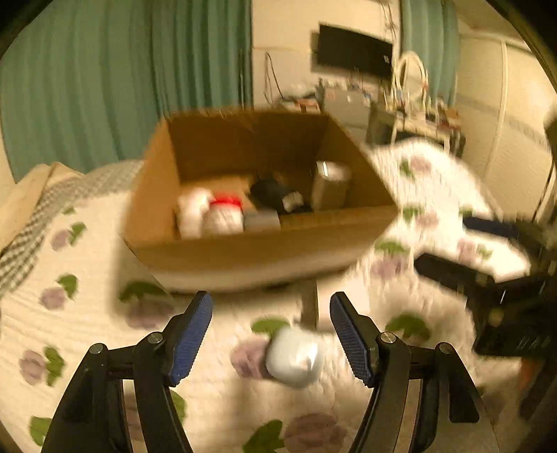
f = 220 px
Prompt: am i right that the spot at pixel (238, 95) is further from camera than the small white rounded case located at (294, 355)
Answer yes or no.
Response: yes

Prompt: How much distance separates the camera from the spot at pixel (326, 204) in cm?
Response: 24.4cm

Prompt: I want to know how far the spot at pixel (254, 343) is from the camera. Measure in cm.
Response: 17.3cm

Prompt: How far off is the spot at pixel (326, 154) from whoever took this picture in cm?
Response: 29.3cm

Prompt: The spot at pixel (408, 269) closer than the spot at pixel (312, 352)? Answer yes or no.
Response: no

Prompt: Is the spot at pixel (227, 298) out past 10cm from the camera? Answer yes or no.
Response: yes

